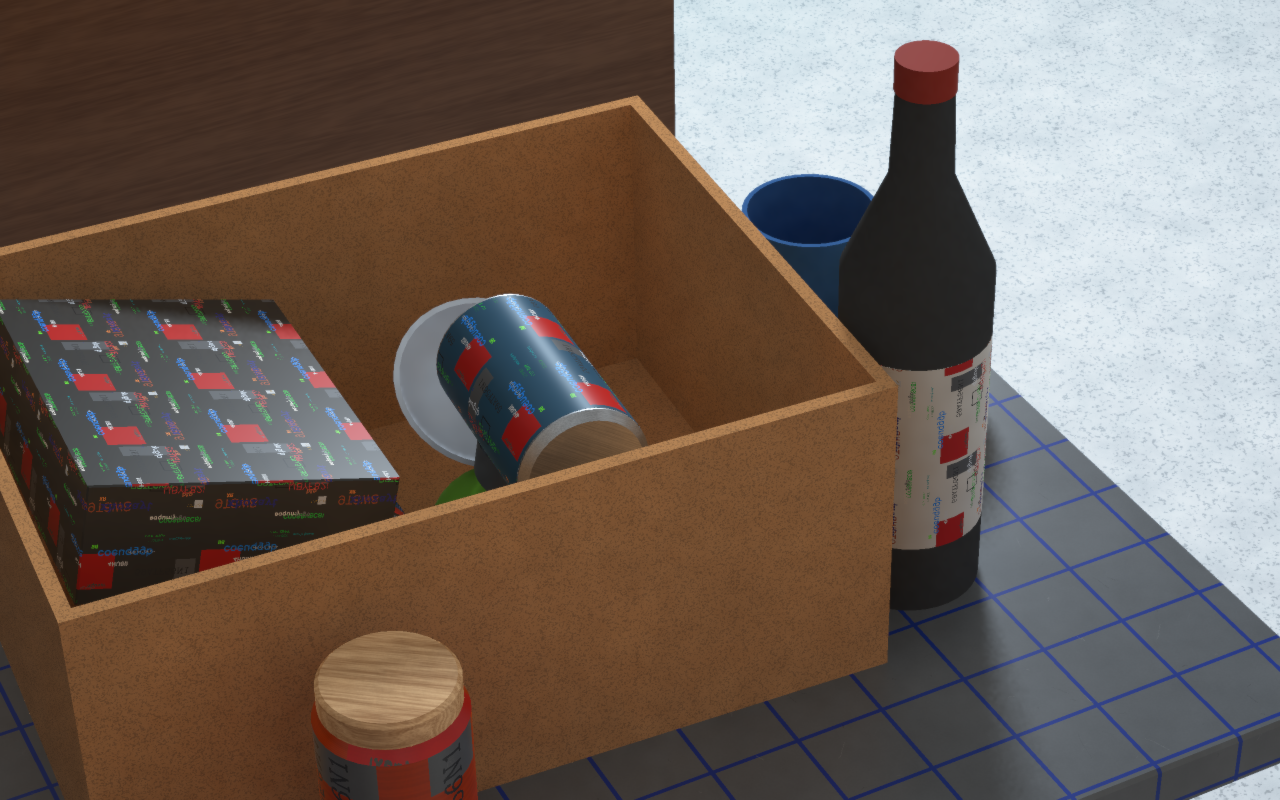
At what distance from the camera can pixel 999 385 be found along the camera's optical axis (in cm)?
164.3

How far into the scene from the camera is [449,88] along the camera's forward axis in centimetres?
189.0

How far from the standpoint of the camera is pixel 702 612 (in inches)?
54.34

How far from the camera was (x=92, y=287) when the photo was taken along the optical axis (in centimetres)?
149.1

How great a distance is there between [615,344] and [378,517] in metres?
0.342

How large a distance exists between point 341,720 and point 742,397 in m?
0.379

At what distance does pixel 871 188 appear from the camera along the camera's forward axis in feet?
10.473

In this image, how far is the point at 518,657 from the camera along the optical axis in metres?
1.347

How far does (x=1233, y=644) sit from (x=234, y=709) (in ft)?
1.662

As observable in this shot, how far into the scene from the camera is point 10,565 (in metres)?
1.342

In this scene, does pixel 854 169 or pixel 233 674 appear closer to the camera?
pixel 233 674

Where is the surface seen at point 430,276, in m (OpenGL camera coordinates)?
(-0.114, 0.067, -1.576)

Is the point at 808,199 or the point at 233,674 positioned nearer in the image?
the point at 233,674

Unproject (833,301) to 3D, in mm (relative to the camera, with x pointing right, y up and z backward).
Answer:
(109, 56, -1639)

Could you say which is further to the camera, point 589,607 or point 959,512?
point 959,512

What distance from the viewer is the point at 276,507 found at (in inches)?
51.88

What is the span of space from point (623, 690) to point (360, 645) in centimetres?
17.5

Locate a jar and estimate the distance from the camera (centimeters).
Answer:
(393, 721), 121.7 centimeters

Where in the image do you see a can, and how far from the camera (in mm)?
(530, 390), 1358 mm
